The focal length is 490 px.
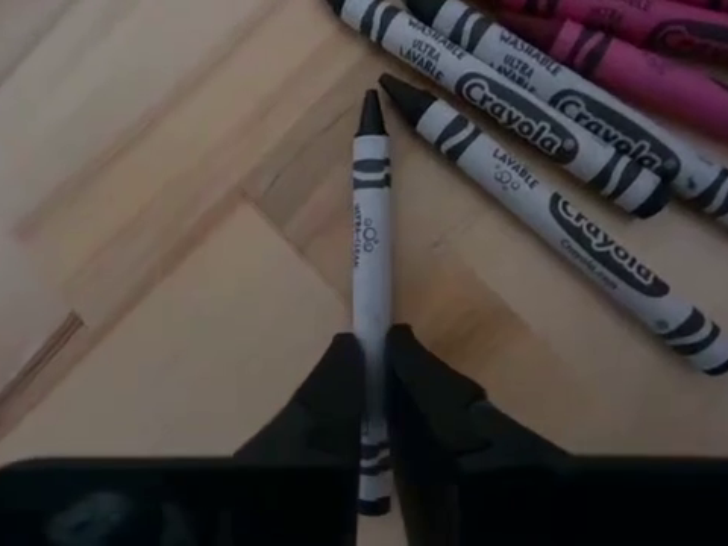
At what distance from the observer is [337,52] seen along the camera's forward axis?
9.8cm

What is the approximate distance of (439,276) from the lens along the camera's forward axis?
9.7 cm

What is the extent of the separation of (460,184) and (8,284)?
10.2cm

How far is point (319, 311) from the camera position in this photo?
99mm

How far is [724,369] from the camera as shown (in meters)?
0.091

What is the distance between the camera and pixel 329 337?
3.89 inches

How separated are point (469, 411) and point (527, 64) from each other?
2.53 inches

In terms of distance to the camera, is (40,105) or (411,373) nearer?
(411,373)

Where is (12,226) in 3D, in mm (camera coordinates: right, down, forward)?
(-80, -11, 106)

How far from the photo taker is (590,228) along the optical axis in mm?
91

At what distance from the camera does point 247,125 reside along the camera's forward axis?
100 mm

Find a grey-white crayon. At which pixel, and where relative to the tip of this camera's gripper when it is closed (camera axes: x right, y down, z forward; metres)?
(370, 228), offset (-0.002, -0.029, -0.015)

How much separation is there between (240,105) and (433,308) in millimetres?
57

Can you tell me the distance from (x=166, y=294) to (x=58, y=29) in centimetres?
6.4

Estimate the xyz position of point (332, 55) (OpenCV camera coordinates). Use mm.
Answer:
(-6, -44, 98)

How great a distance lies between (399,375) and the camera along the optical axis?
0.084m
